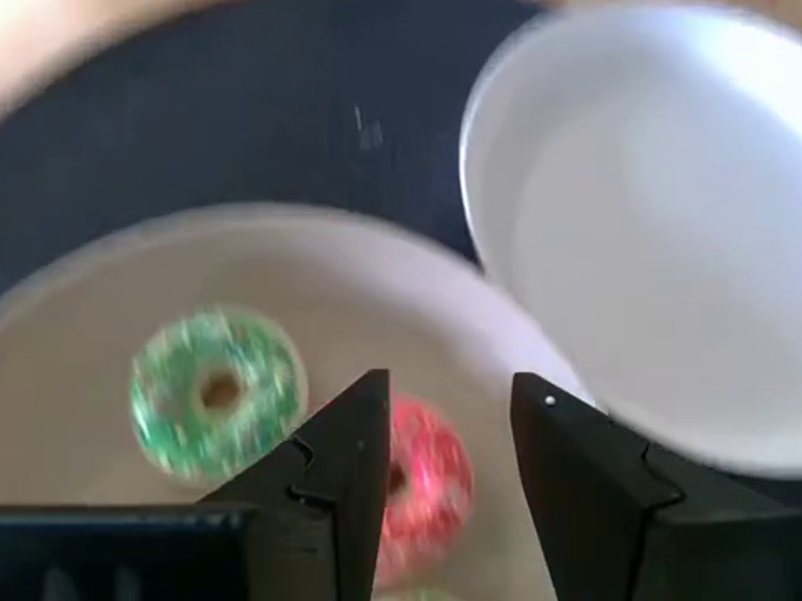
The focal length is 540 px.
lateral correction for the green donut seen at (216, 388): left
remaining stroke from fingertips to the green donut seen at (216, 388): 46 millimetres
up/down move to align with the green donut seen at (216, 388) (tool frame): down 23 millimetres
